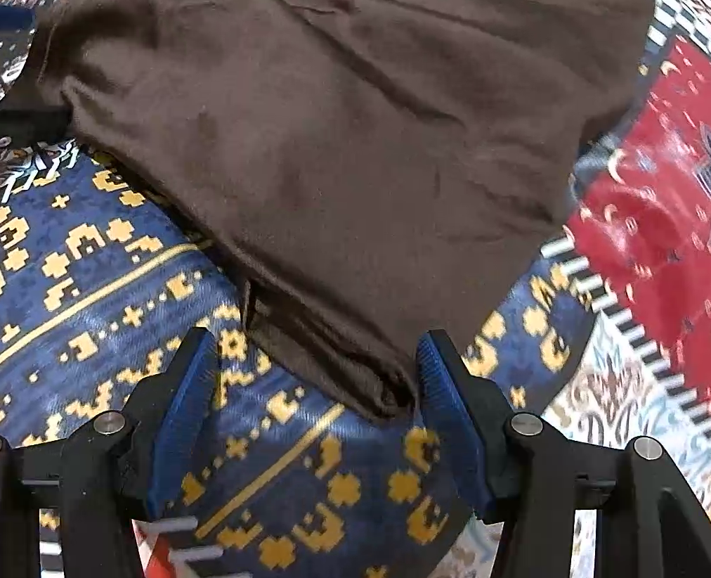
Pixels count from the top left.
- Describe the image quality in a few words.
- Well lit, slightly soft and grainy.
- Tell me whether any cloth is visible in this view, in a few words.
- Yes, cloth is visible.
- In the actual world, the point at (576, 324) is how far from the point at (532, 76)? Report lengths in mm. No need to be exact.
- 96 millimeters.
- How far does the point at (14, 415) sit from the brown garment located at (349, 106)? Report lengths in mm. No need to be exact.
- 143 millimeters.
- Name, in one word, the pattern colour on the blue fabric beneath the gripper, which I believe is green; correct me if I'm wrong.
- Yellow
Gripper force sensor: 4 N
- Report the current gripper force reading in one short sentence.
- The gripper force reading is 4 N.
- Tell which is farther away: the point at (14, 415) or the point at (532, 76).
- The point at (532, 76).
